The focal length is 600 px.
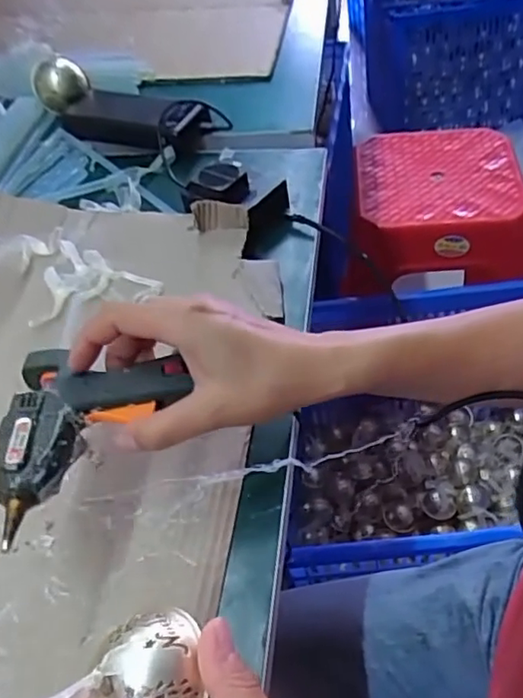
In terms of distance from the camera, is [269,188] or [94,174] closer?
[269,188]

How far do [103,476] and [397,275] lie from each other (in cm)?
79.3

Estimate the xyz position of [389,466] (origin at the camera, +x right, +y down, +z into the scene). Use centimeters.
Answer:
(25.6, 23.7, 113.9)

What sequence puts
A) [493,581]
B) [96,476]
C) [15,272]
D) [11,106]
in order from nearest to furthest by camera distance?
[96,476]
[493,581]
[15,272]
[11,106]

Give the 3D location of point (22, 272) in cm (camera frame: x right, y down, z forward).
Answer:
(-20.2, -6.1, 57.5)

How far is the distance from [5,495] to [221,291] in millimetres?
260

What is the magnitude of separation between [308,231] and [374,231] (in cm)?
47.3

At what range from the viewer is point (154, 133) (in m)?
0.715

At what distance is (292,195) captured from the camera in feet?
2.137

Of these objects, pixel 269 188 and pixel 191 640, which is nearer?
pixel 191 640

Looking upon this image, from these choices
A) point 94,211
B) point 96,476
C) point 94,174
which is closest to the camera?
point 96,476

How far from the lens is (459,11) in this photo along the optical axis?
6.667 feet

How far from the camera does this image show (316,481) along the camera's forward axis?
1.111 meters

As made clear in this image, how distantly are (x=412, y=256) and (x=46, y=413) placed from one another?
0.839 meters

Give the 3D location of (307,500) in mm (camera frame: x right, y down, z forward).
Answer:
(90, 289, 1097)

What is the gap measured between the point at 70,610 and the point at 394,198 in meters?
0.947

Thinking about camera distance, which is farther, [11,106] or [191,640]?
[11,106]

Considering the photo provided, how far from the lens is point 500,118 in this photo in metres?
2.290

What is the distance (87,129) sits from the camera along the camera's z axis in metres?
0.735

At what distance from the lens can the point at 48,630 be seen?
13.73 inches

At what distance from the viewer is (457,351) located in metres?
0.386

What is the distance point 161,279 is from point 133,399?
0.627ft

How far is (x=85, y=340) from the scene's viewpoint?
14.52 inches
